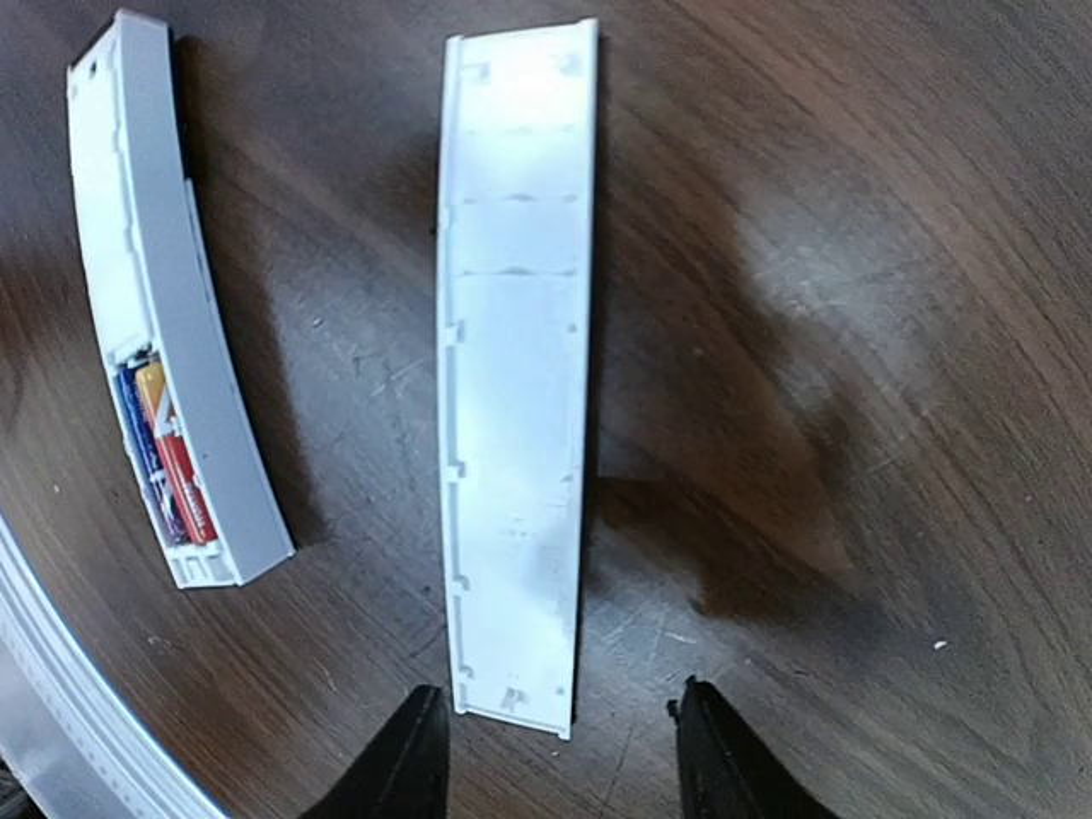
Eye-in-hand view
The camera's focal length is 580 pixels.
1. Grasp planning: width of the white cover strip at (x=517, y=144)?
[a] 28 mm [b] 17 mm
a
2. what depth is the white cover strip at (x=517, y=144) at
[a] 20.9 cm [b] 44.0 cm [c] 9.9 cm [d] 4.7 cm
c
